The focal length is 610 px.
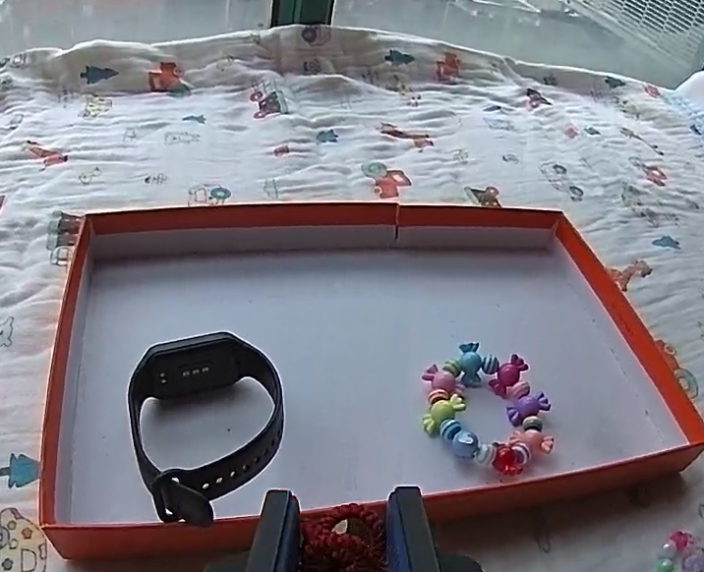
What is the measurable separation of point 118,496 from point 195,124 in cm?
31.7

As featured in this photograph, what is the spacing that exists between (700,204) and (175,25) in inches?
20.60

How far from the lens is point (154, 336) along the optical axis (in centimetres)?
29.2

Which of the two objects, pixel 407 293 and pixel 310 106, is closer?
pixel 407 293

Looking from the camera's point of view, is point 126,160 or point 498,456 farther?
point 126,160

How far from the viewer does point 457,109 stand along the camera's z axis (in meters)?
0.547

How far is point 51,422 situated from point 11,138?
29.0 cm

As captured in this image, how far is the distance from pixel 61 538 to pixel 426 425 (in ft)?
0.544

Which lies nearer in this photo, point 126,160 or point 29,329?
point 29,329

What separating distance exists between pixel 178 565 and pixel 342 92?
0.419 meters

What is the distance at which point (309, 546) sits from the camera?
0.385 feet

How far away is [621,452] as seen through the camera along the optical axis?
0.278 m

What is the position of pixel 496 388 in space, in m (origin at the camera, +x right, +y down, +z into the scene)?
(0.073, 0.051, 0.295)

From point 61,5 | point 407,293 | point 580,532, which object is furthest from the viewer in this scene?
point 61,5

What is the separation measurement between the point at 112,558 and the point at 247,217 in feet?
0.665

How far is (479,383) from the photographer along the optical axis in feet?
0.978

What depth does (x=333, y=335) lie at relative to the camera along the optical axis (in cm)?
31.1

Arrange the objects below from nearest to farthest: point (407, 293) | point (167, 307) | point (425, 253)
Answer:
point (167, 307), point (407, 293), point (425, 253)

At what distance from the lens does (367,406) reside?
0.915 ft

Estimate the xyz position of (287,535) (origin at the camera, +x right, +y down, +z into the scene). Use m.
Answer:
(-0.012, 0.045, 0.102)

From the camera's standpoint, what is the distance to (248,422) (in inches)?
10.36

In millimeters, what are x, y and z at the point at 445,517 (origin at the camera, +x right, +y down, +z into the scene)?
(38, 93, 230)

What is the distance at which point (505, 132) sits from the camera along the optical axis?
52.9 cm
